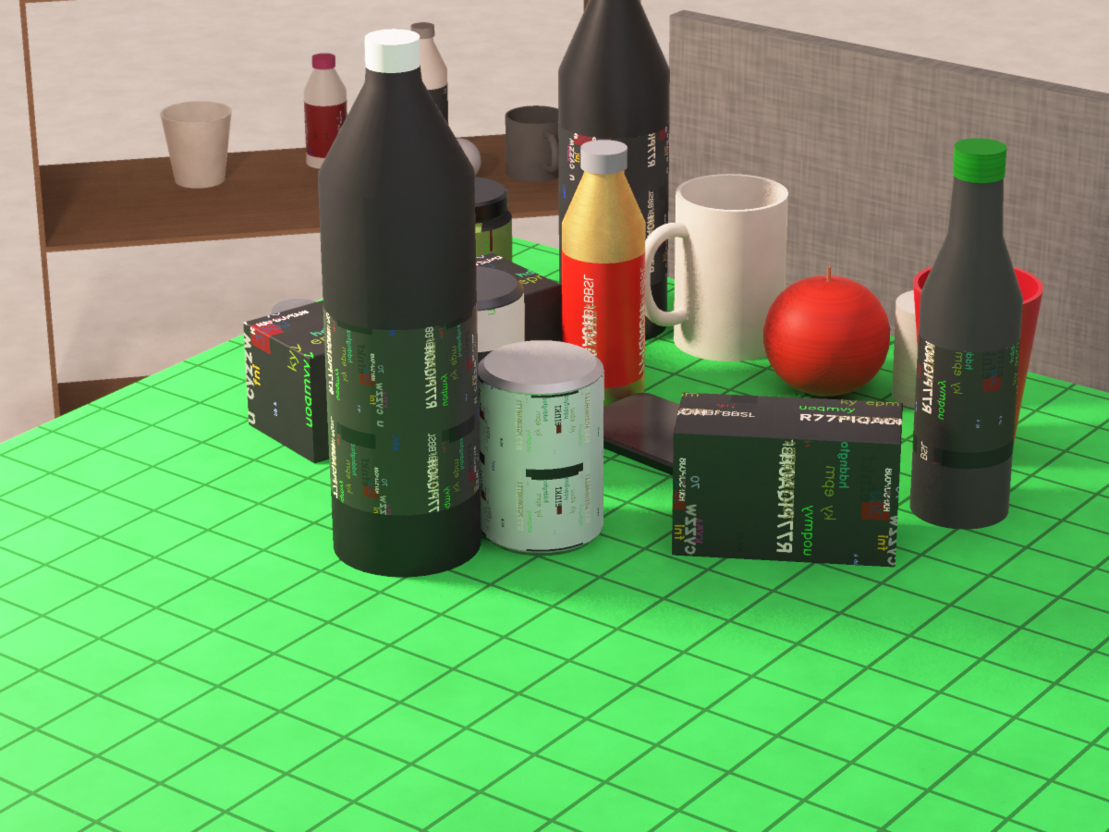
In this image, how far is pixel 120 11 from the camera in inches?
214.37

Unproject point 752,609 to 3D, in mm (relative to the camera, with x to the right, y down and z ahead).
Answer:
(112, 110, 1594)

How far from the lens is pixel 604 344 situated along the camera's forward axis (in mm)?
1833

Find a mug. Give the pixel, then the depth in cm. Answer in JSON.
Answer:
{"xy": [723, 264], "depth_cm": 189.5}

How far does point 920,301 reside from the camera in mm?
1740

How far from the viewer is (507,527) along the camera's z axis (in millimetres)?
1650

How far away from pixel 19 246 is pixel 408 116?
282.4 cm

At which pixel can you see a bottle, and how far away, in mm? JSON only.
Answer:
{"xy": [605, 270], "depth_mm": 1811}

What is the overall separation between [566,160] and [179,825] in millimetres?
675

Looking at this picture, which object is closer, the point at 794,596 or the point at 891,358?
the point at 794,596

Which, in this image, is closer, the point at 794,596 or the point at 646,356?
the point at 794,596

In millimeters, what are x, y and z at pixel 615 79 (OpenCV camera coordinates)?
(40, -224, 1875)

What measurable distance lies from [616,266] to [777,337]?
0.118 meters

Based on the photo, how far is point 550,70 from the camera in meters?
5.077

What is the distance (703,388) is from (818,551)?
0.263 metres

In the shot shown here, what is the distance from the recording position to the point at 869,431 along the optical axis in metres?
1.623

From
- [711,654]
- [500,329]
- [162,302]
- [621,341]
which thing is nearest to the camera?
[711,654]

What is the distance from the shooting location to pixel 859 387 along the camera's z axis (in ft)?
6.094

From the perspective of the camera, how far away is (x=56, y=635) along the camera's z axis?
5.151 ft
